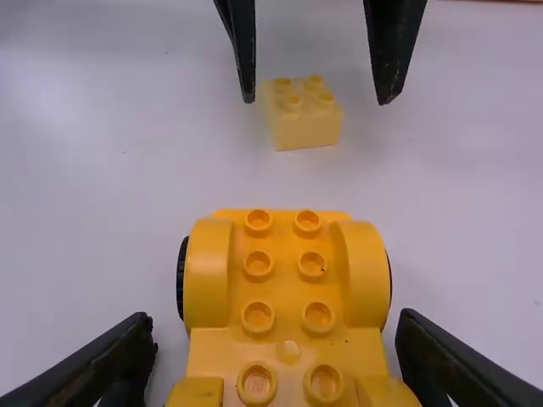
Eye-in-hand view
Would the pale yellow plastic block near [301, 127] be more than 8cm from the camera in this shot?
yes

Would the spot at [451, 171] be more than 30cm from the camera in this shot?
no

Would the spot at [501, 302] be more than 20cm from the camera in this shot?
no

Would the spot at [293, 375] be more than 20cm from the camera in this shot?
no

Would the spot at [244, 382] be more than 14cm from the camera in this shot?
no

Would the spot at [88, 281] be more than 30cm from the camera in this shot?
no

